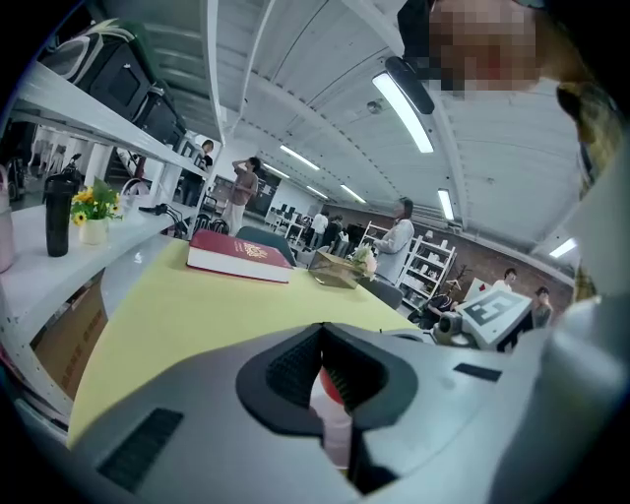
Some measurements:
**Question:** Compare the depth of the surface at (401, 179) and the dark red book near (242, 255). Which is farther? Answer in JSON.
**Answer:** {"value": "surface at (401, 179)"}

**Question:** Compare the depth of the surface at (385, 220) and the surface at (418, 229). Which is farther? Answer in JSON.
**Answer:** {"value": "surface at (385, 220)"}

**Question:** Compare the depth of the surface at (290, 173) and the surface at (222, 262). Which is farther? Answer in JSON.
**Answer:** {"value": "surface at (290, 173)"}

